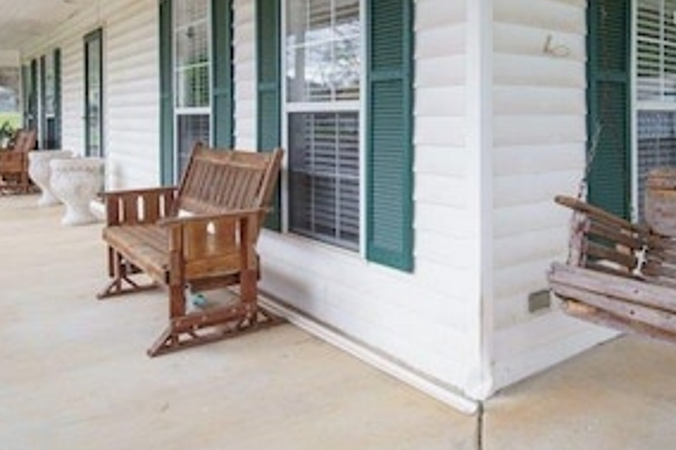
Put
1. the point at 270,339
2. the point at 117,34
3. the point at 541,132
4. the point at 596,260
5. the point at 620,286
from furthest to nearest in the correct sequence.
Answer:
the point at 117,34, the point at 270,339, the point at 541,132, the point at 596,260, the point at 620,286

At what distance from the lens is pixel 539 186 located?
9.89 ft

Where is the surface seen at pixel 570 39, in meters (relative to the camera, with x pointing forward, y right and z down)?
(2.99, 1.22, -0.97)

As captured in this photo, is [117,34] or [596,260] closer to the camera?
[596,260]

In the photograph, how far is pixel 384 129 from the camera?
132 inches

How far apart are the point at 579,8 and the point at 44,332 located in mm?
3714

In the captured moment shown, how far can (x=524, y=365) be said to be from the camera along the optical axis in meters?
3.05

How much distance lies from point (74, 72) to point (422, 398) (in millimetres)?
9474

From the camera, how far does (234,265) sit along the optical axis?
4113 millimetres

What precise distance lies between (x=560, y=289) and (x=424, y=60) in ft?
4.52

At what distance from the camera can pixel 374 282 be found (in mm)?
3572

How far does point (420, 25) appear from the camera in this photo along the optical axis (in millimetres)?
3013

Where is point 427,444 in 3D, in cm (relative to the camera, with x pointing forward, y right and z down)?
(261, 39, 86)

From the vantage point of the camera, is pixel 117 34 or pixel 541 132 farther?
pixel 117 34

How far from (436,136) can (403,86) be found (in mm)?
351

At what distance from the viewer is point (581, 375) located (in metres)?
3.08

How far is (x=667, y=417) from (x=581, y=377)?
0.50 meters

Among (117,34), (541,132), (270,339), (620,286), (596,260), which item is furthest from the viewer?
(117,34)

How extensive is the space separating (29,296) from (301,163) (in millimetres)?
2311

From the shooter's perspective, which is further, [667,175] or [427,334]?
[427,334]

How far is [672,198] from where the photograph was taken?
2398mm

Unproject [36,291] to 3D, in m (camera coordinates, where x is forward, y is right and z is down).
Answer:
(5.33, -2.13, 0.43)

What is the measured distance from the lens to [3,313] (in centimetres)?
484
